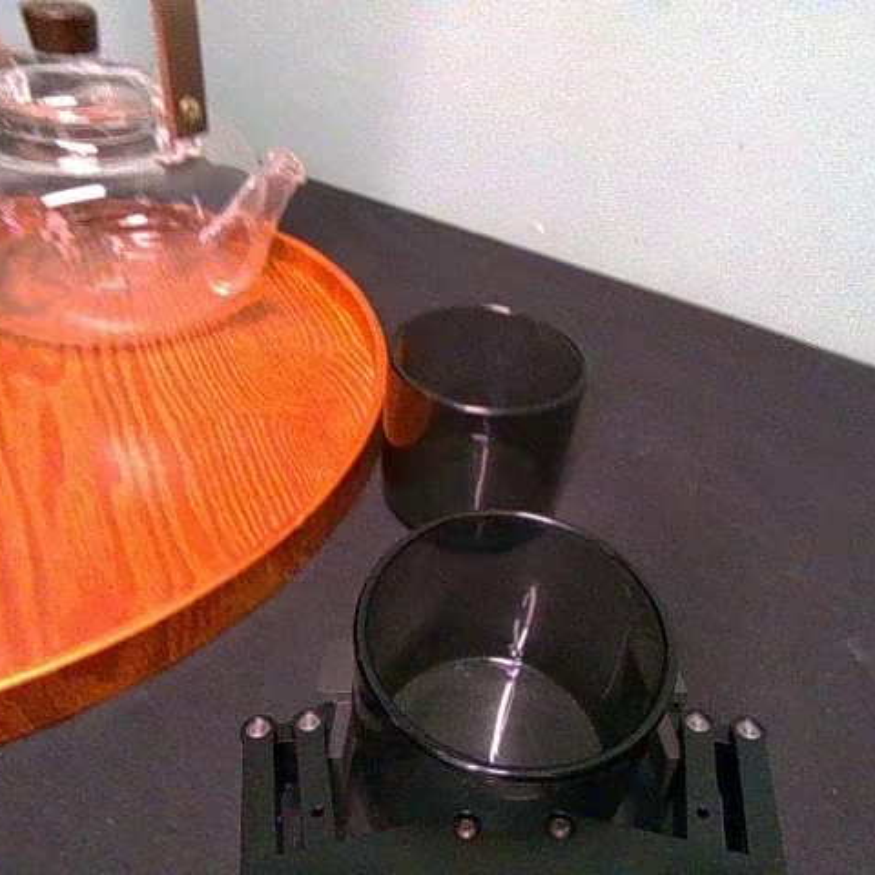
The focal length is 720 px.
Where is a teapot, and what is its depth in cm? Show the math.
Pixel: (86, 214)
Opposite edges: (108, 61), (108, 339)
Apparent size = 339 - 61 = 278 px
Real size ≈ 11.4 cm
Depth = focal length * real size / apparent size = 720 * 11.4 / 278 = 29.5 cm
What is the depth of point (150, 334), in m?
0.303
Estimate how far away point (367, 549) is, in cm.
24.1
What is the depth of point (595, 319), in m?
0.383
